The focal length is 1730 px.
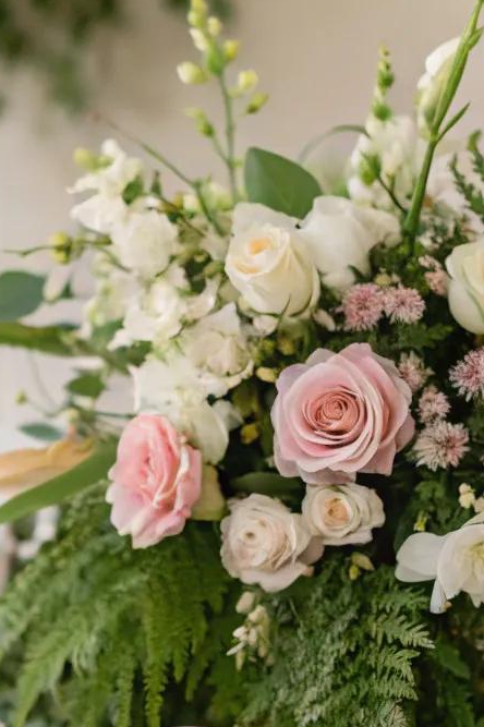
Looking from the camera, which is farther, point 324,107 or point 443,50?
point 324,107

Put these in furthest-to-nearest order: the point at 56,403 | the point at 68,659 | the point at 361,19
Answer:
the point at 361,19, the point at 56,403, the point at 68,659

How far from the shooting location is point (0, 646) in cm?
111

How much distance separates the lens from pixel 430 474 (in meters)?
0.96

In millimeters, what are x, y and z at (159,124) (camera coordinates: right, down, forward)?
(-178, -511, 3774)

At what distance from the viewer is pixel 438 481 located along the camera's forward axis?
0.95 metres

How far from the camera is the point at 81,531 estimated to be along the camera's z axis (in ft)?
3.54

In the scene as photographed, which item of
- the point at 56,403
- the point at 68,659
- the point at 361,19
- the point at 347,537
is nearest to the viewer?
the point at 347,537

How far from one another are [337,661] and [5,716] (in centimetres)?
41

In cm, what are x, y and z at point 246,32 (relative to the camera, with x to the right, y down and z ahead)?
(1, -67, 359)

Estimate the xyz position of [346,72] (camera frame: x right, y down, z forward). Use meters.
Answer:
(0.20, -0.56, 3.39)

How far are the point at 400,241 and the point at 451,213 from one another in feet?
0.18

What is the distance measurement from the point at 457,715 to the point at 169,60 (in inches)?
115

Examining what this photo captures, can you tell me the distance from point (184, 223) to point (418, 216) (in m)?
0.15

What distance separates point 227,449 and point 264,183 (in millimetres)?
166

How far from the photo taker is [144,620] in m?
0.99

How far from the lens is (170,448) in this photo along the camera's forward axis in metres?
0.97

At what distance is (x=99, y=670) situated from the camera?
1.02 meters

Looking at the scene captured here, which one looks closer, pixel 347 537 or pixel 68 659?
pixel 347 537

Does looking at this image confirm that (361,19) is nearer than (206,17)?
No

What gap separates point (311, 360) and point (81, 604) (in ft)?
0.71

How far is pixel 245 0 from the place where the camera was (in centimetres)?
358

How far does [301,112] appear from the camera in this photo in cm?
349
